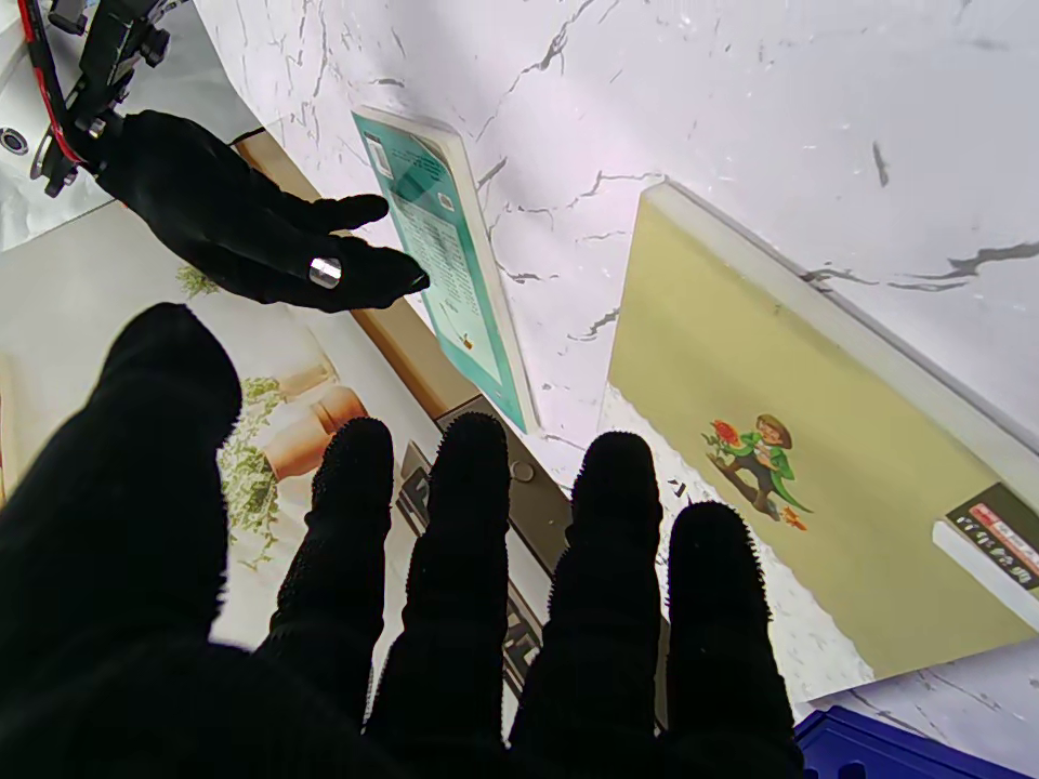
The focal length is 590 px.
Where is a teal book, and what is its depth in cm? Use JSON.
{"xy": [418, 160], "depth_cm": 34.0}
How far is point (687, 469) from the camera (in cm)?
23.9
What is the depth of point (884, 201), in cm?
12.6
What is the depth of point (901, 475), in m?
0.15
